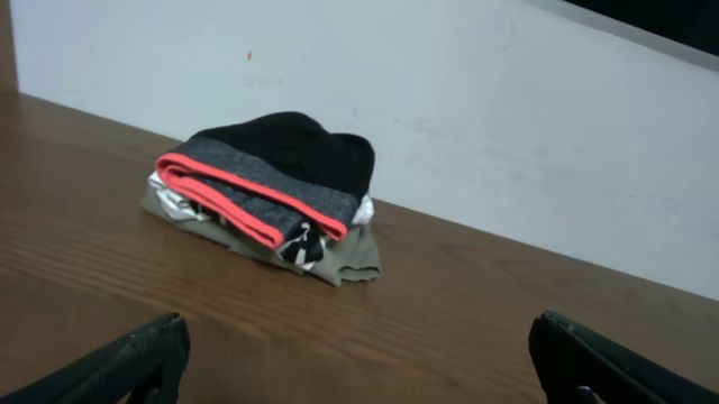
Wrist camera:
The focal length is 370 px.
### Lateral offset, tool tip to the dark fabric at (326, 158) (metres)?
left by 0.040 metres

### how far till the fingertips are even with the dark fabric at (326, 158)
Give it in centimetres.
about 31.7 centimetres

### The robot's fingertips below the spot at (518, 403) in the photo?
no

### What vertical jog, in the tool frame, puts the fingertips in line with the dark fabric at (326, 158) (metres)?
down by 0.064 metres

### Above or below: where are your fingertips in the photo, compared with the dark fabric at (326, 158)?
below

